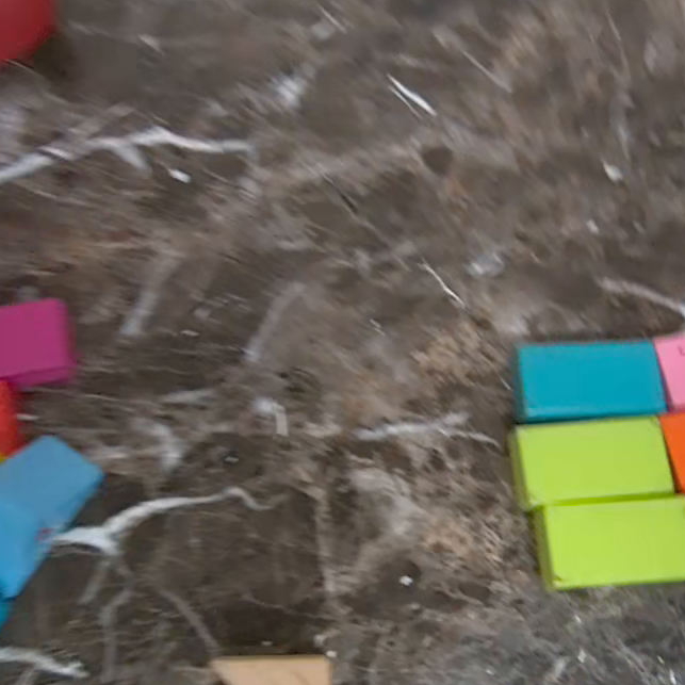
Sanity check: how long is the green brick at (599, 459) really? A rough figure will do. 65 mm
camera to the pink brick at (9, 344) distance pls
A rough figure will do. 284 mm
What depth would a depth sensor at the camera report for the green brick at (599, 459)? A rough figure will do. 289 mm
